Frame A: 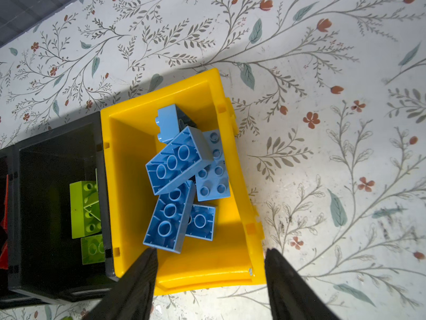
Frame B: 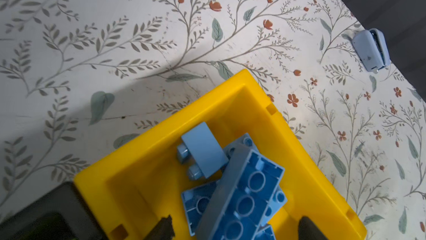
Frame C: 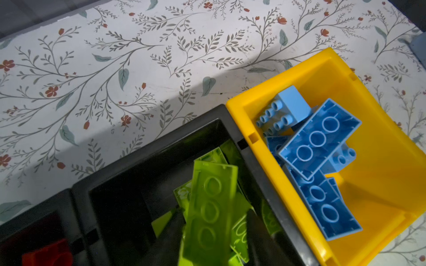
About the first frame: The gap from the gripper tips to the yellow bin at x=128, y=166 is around 5 inches.
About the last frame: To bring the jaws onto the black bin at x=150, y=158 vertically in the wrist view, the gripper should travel 1 inch up.
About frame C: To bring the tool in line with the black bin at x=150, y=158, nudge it left.
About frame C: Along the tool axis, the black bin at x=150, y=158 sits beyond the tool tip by 1 inch.
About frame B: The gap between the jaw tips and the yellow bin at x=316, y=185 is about 3 inches.
